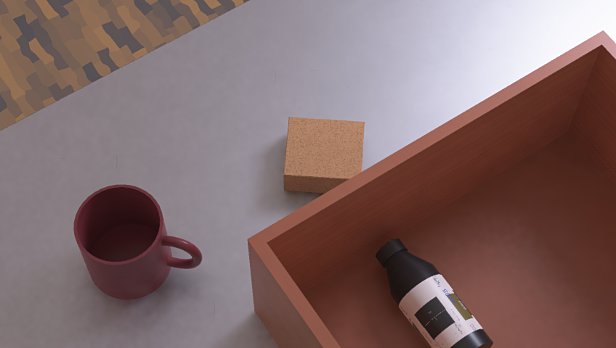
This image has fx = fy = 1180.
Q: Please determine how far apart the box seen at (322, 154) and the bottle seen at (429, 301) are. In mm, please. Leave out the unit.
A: 198
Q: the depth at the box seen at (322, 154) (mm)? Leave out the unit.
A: 1209
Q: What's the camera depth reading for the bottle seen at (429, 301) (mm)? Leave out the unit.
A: 1113
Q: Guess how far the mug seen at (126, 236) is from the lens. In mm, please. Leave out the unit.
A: 1199
